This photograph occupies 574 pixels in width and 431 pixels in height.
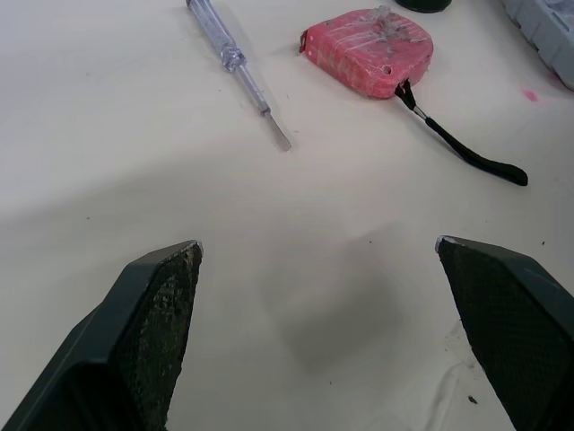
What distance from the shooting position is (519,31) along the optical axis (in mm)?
216

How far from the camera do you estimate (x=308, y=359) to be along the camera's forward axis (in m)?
0.105

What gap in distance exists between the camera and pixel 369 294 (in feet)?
0.383

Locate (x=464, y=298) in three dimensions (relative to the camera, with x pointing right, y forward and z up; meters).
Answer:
(0.044, 0.090, -0.021)

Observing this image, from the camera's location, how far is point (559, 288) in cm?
6.7

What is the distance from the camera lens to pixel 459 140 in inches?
6.30

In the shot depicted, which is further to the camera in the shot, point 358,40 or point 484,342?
point 358,40

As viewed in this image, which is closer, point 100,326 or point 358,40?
point 100,326

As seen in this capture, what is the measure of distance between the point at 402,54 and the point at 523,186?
0.081 meters

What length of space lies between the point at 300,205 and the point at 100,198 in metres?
0.072

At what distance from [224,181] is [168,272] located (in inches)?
2.53

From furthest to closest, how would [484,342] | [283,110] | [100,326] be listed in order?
[283,110], [484,342], [100,326]

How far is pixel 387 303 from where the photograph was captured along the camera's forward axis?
116mm

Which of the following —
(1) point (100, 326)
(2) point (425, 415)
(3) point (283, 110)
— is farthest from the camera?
(3) point (283, 110)

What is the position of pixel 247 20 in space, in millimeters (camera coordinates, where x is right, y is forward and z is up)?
(-24, 191, 106)

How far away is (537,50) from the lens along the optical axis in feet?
0.675

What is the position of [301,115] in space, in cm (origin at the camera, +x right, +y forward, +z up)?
(0.5, 15.8, 4.5)

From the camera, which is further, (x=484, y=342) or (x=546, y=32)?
(x=546, y=32)

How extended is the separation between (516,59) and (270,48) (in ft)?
0.458

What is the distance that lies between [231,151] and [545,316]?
0.378 ft

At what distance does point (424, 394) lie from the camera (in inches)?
4.12

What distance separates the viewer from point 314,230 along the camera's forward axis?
12.8 cm

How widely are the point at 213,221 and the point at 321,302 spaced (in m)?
0.047
